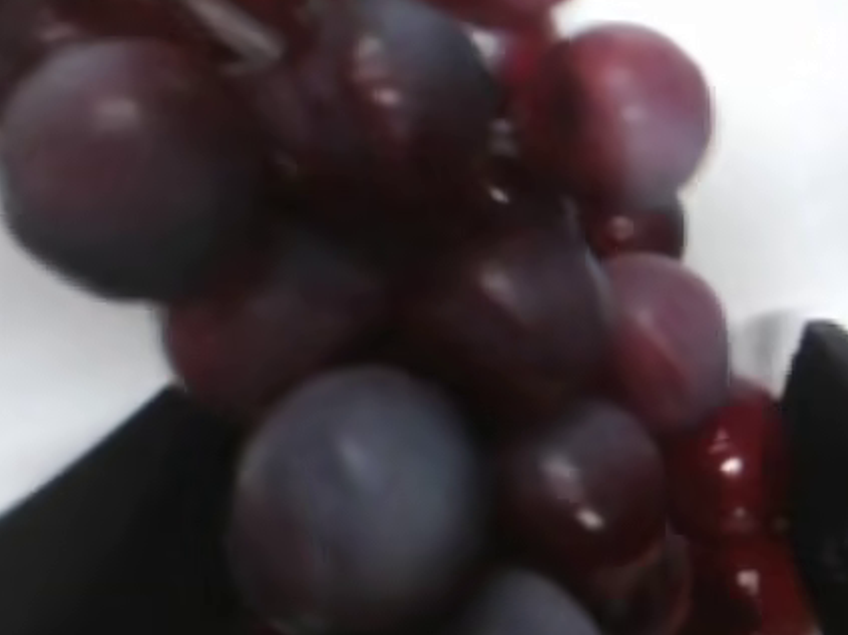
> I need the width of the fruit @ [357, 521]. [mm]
About 20 mm.
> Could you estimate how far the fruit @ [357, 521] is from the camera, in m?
About 0.077 m.
